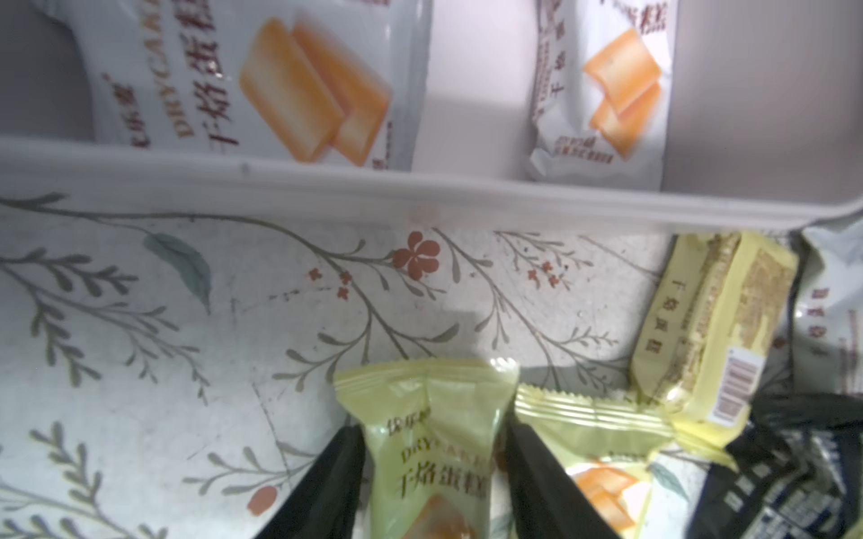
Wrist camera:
Let me know the depth of the pale yellow packet located at (429, 470). Answer in a sentence.
=> It's about 3.4 in away.
